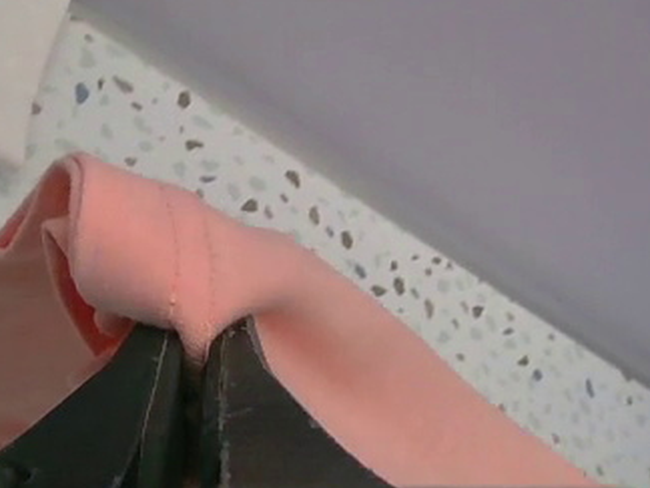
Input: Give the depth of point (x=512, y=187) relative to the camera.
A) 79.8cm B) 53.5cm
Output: A
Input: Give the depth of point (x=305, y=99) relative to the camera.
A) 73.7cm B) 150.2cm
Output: A
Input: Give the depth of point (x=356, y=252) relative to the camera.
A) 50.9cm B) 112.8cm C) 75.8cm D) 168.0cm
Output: C
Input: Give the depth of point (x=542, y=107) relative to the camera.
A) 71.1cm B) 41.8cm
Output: A
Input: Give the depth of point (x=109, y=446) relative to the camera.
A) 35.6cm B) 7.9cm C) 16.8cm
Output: B
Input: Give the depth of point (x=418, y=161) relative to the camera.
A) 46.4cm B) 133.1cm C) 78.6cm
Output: C
